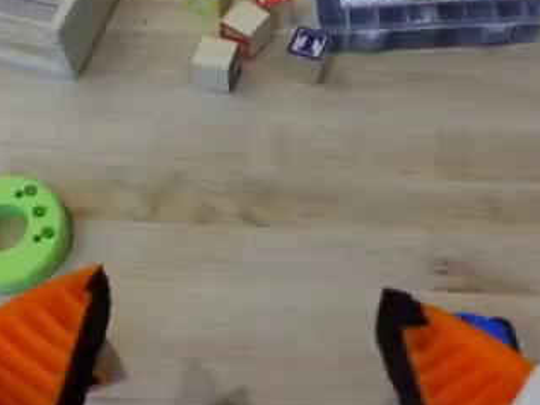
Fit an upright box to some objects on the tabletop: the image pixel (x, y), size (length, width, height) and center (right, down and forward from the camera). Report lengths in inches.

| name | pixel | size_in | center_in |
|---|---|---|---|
| wooden letter block | [216, 65] | [1.4, 1.2, 1.3] | [-1.7, -4.2, 20.2] |
| wooden letter block | [308, 48] | [1.2, 1.2, 1.2] | [1.2, -4.5, 20.5] |
| wooden letter block | [246, 23] | [1.4, 1.3, 1.2] | [-0.8, -5.4, 20.9] |

